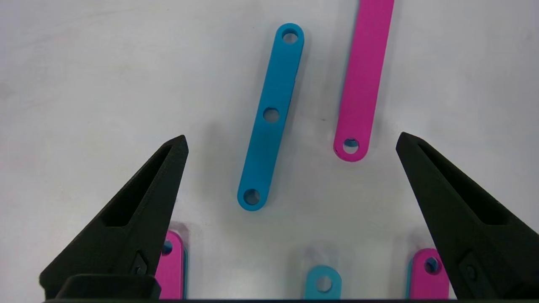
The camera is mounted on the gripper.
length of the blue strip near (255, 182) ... 0.118 metres.
